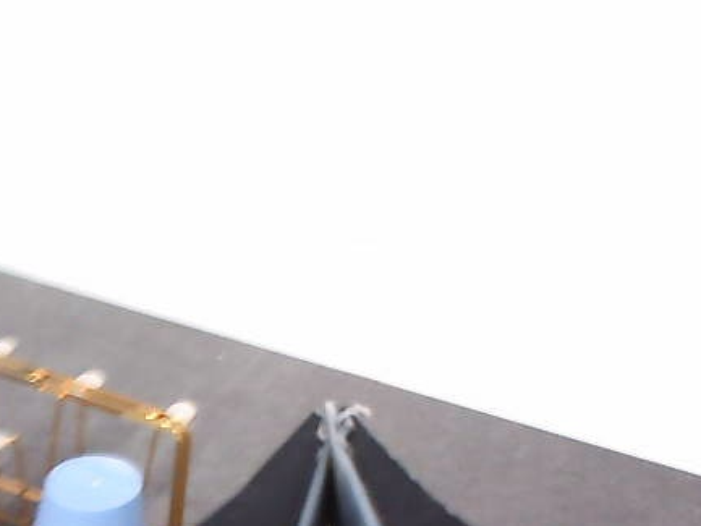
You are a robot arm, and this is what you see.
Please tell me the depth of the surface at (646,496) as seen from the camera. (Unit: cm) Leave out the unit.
76.1

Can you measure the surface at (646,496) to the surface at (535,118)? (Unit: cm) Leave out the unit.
40.8

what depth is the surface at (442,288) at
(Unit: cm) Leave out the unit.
84.3

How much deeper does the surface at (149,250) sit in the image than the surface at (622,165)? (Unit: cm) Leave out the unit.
16.2

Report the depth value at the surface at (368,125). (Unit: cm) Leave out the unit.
80.0

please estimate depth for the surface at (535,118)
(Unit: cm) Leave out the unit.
75.9

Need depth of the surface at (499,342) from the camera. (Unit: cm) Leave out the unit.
84.7

